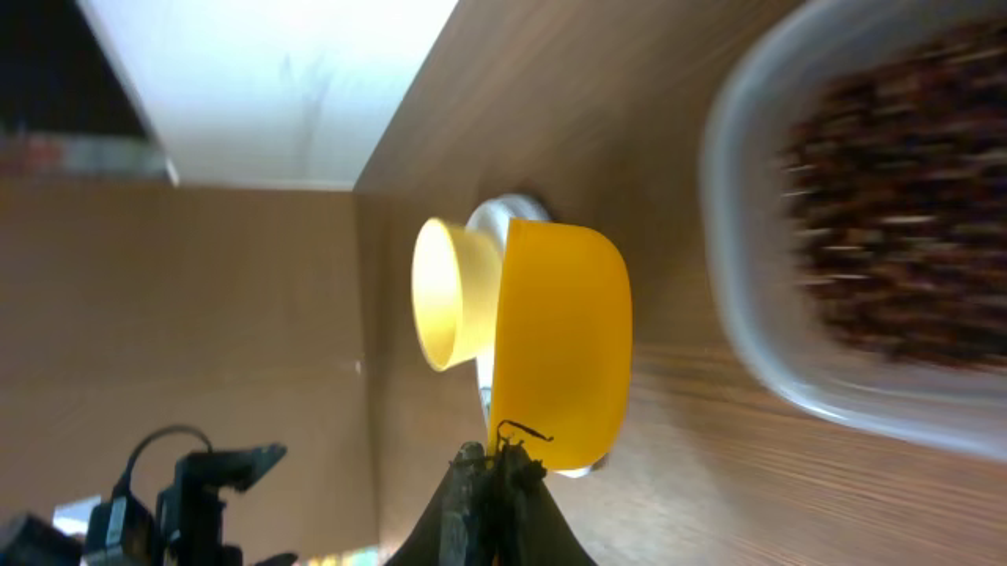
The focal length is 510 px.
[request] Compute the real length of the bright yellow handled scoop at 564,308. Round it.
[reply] 6 cm.
